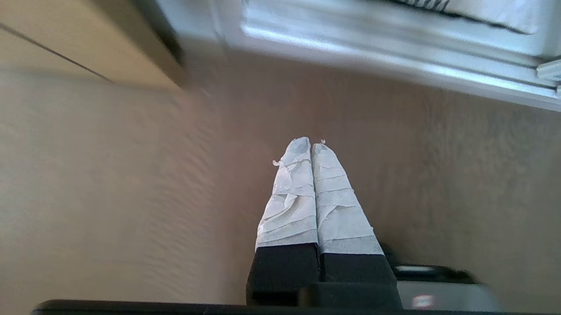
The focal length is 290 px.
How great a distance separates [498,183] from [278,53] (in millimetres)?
720

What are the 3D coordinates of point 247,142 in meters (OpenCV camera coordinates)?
(-0.082, -0.046, 0.695)

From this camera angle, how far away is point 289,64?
27.68 inches

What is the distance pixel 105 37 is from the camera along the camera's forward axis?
0.349 meters

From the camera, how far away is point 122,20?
0.310 metres

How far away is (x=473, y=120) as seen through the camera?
78.4 cm

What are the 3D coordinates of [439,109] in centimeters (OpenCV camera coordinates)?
(42.9, -14.2, 76.8)

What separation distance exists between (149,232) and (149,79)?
0.354 meters

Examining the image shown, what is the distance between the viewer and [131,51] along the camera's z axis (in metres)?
0.390

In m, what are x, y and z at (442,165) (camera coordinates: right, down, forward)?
(0.443, 0.012, 0.779)

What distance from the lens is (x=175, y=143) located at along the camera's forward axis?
2.188ft

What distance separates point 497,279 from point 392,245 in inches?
13.96

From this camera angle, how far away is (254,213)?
2.313 ft

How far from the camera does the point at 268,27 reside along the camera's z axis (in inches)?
24.76

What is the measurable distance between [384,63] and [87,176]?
0.737m

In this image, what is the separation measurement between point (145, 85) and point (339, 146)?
0.475 m

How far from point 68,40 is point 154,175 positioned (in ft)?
1.132

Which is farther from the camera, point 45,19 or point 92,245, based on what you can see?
point 92,245

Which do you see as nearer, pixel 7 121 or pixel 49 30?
pixel 49 30

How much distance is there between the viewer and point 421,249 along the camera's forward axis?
78.2cm

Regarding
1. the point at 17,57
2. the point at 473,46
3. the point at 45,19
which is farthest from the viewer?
the point at 473,46

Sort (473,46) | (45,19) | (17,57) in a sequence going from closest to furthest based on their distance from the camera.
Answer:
(45,19) → (17,57) → (473,46)
